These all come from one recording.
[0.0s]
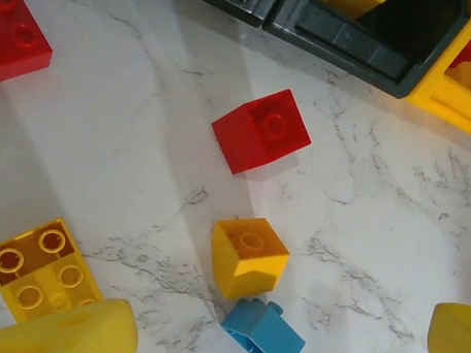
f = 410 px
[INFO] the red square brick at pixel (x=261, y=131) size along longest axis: 0.05 m
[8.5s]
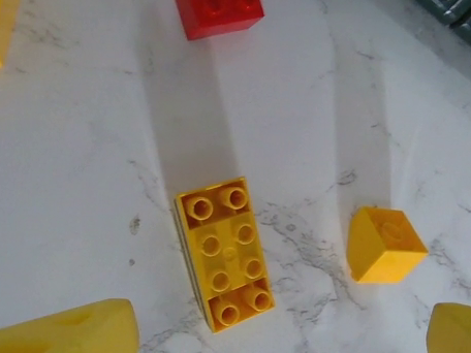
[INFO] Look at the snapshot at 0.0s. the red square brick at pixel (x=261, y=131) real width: 0.03 m
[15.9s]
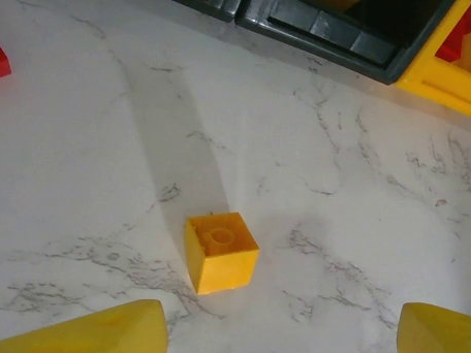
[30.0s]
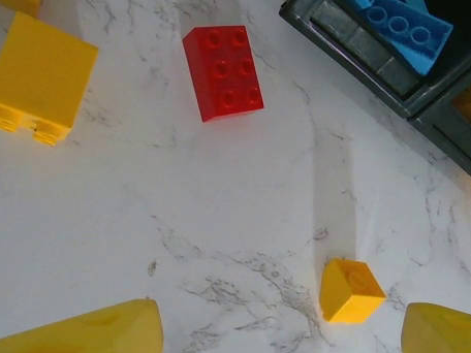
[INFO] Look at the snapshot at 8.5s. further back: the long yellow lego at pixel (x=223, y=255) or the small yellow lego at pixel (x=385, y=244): the small yellow lego
